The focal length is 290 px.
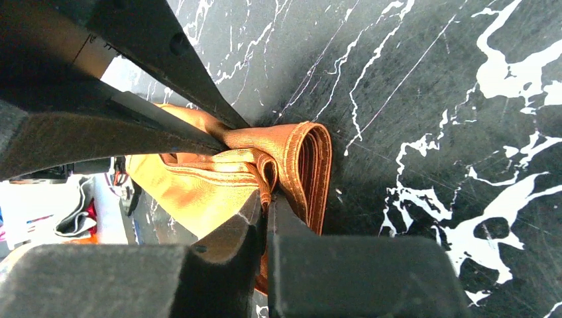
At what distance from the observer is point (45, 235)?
68.0cm

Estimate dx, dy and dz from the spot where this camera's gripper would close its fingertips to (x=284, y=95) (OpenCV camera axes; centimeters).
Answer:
(0.9, -5.3, 0.4)

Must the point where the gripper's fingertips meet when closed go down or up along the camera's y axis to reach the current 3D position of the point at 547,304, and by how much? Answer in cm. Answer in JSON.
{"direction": "down", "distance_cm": 2.1}

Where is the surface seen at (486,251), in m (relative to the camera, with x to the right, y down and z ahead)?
(0.063, 0.028, 0.088)

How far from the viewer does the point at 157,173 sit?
233 millimetres

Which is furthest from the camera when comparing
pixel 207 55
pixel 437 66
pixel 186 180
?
pixel 207 55

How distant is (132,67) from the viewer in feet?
1.21

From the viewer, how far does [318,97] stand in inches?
5.34

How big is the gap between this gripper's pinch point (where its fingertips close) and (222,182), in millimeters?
29

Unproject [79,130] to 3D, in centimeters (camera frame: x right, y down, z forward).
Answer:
(-6.0, -0.9, 8.4)

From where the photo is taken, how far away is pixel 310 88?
0.14m

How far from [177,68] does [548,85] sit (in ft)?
0.37

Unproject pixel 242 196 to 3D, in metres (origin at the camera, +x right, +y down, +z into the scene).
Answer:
(-0.021, 0.019, 0.156)

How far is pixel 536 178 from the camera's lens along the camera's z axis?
0.08 metres

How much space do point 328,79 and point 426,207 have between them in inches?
2.69

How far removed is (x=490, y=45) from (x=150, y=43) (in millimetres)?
103

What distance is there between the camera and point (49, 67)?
0.09 metres

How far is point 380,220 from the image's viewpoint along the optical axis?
114 mm

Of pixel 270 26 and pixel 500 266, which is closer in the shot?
pixel 500 266

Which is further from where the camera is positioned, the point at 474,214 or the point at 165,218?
the point at 165,218

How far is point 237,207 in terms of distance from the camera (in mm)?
161

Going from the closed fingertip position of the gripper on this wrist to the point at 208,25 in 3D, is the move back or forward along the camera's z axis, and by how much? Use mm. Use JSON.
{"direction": "forward", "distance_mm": 64}

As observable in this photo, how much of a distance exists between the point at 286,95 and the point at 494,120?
0.306 feet

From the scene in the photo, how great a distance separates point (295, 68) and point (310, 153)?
0.153 ft

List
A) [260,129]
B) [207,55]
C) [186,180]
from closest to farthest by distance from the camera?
[260,129], [186,180], [207,55]

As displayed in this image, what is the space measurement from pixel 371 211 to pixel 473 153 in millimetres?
43

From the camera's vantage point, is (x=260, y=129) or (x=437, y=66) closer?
(x=437, y=66)
